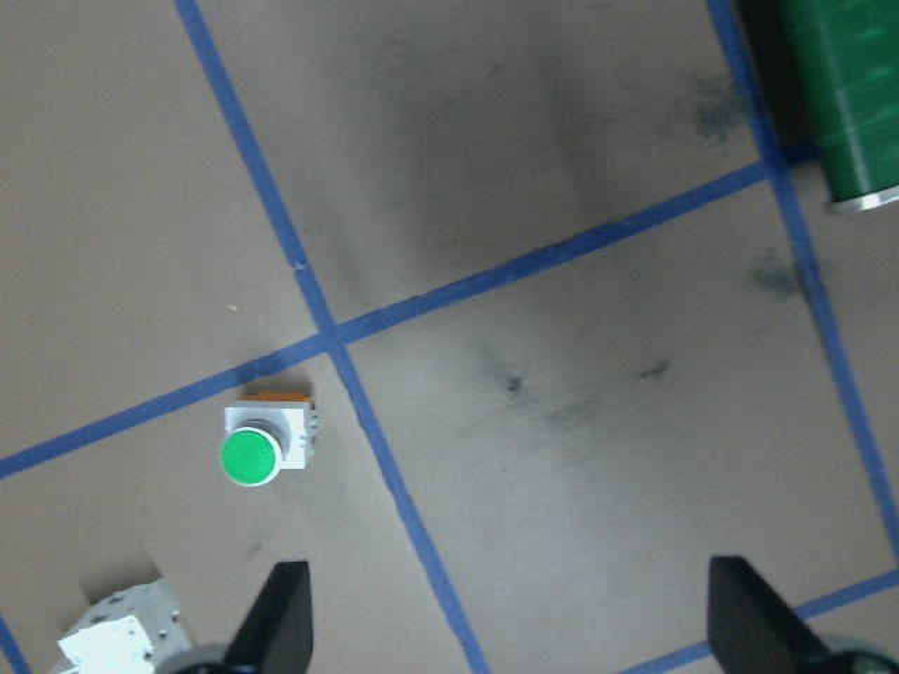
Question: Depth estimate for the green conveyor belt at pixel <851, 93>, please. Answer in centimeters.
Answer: Around 25.7 centimeters.

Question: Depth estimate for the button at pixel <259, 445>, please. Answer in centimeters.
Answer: Around 30.7 centimeters.

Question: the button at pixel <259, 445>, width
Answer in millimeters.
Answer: About 28 millimeters across.

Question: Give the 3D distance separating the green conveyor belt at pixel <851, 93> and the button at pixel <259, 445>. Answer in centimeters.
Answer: My estimate is 29.5 centimeters.

